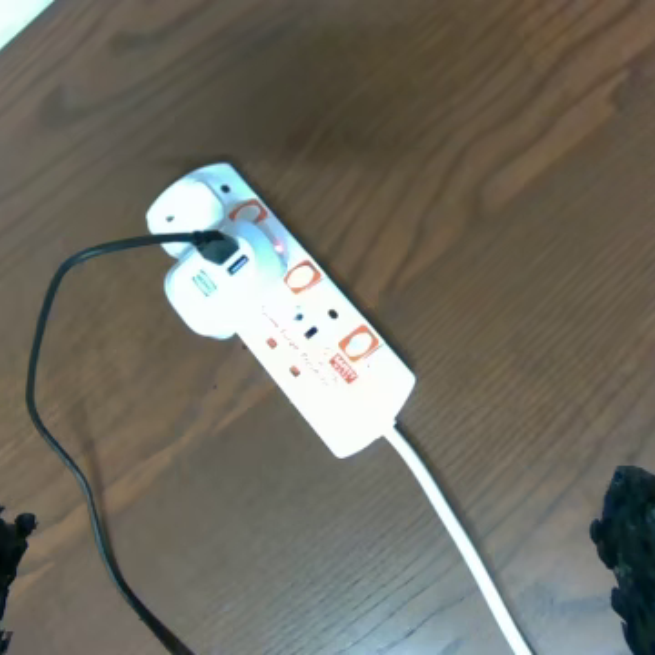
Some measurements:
the white adapter seen at [264, 297] left or right of hand: left
the white adapter seen at [264, 297] offset from the jaw tips along pointing direction: 258 millimetres
